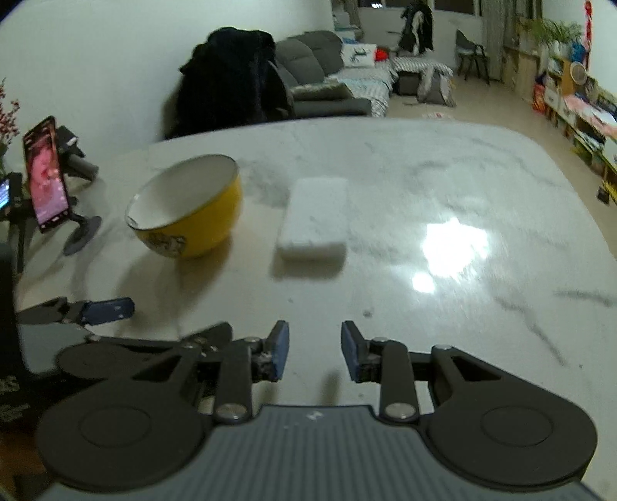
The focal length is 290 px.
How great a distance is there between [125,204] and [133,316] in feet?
0.836

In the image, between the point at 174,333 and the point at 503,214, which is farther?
the point at 503,214

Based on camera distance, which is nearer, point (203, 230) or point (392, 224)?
point (203, 230)

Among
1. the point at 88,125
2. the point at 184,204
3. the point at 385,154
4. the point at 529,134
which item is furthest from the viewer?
the point at 529,134

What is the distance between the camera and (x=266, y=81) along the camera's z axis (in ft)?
3.356

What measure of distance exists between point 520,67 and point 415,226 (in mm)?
4276

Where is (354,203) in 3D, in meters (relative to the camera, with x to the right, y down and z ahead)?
(0.038, -0.056, 0.291)

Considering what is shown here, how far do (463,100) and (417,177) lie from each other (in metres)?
3.117

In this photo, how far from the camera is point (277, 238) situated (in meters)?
0.271

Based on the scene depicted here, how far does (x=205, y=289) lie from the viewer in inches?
9.45

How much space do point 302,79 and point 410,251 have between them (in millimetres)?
1999

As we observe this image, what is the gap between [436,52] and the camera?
3.180 metres

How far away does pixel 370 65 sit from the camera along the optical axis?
93.65 inches

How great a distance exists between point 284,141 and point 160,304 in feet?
1.022

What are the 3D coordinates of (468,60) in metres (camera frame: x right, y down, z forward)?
(2.218, -2.907, 3.071)

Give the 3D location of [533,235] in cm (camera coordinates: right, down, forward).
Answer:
(21.1, -2.2, 22.4)

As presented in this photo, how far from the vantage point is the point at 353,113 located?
1.087 metres

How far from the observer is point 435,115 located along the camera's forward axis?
1.856 metres

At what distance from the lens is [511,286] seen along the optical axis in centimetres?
19.3

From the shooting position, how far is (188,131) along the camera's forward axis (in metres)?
1.024

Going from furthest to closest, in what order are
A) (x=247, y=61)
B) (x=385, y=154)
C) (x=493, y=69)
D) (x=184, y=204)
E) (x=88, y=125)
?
1. (x=493, y=69)
2. (x=247, y=61)
3. (x=88, y=125)
4. (x=385, y=154)
5. (x=184, y=204)

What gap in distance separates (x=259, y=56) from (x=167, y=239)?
100.0cm

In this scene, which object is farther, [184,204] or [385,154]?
[385,154]
